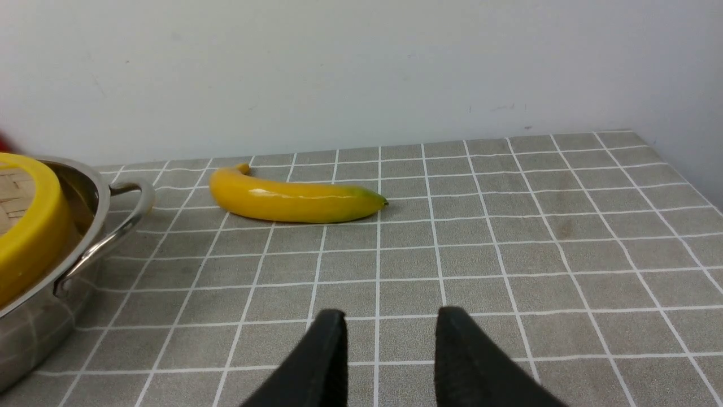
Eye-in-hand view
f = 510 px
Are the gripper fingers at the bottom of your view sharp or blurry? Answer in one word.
Blurry
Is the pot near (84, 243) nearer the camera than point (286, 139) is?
Yes
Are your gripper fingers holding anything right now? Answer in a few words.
No, they're empty.
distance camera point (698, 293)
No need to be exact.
35cm
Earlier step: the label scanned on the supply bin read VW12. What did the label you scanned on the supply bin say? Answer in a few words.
It said VW12.
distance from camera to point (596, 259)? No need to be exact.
39cm
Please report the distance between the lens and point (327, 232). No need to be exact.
45cm
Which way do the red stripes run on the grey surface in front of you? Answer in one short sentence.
The lines on the grey surface are white, not red, and they cross to form a grid.
